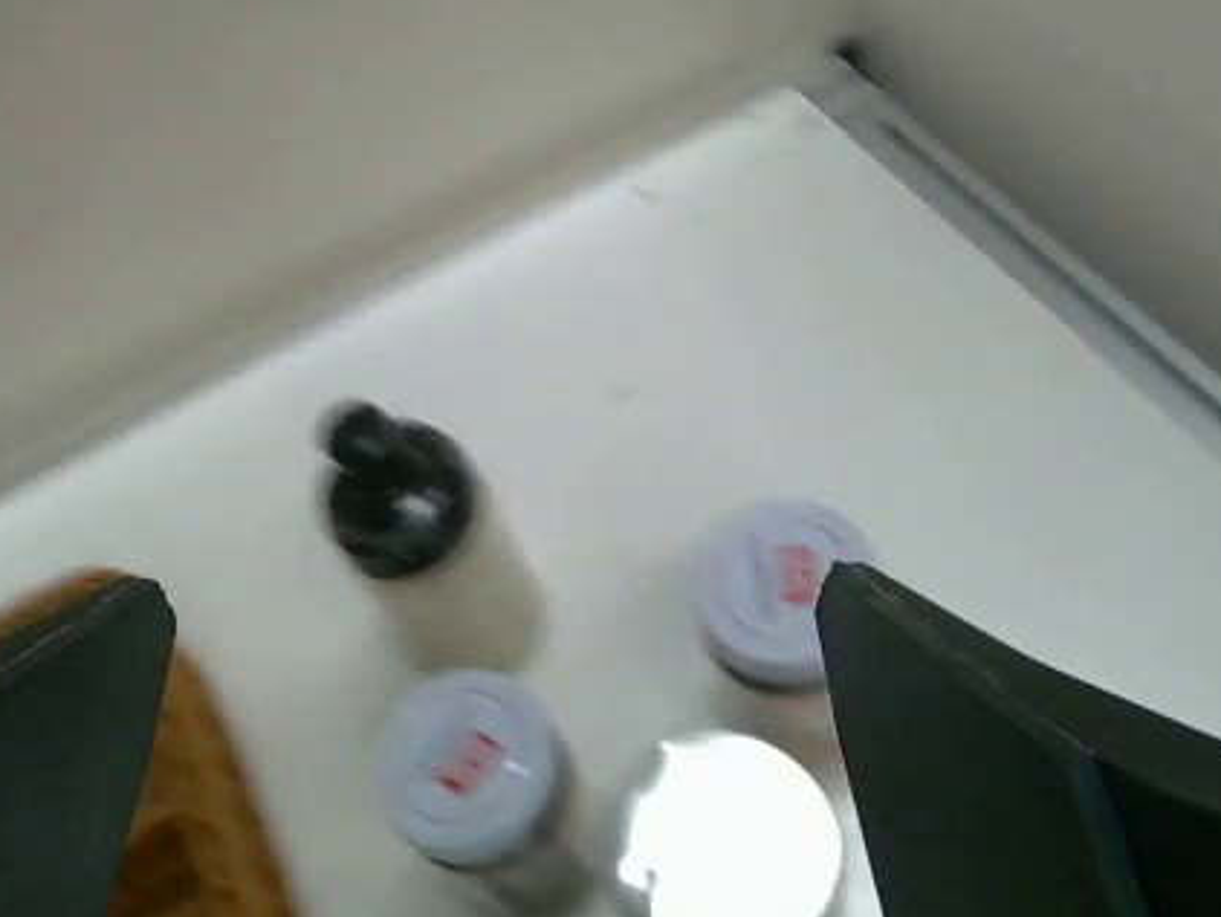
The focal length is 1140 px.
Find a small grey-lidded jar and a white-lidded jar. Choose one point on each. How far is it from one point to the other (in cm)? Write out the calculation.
Small grey-lidded jar: pixel (765, 568), depth ≈ 37.2 cm
White-lidded jar: pixel (475, 756), depth ≈ 36.1 cm
Gap in the image plane ≈ 11.1 cm
Depth gap = 37.2 - 36.1 = 1.1 cm
Distance = √(gap in the image plane² + depth gap²) = √(11.1² + 1.1²) = 11.2 cm
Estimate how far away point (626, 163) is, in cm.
64.8
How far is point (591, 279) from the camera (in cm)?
60.3
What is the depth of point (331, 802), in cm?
46.6
